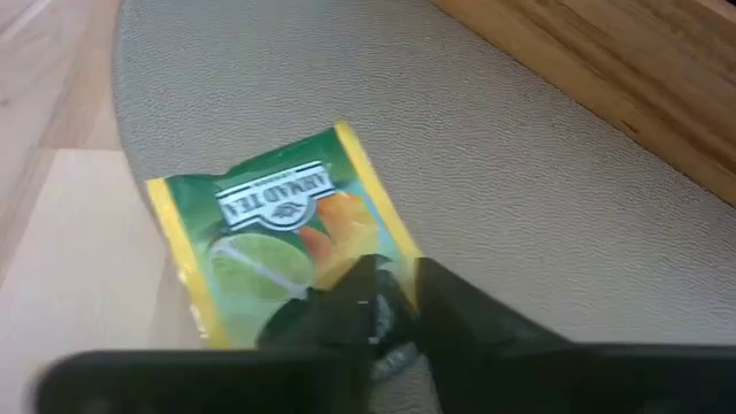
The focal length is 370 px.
[request] Find the depth of the spot at (x=329, y=133). Use millimetres.
[reply] About 119 millimetres from the camera.
[request] Give me the difference in range between the spot at (x=382, y=110) and the spot at (x=238, y=329), the first being farther. Use millimetres.
[reply] 44 millimetres more distance.
[request] How far is the spot at (x=382, y=110) to the spot at (x=547, y=191)? Use millimetres.
[reply] They're about 65 millimetres apart.
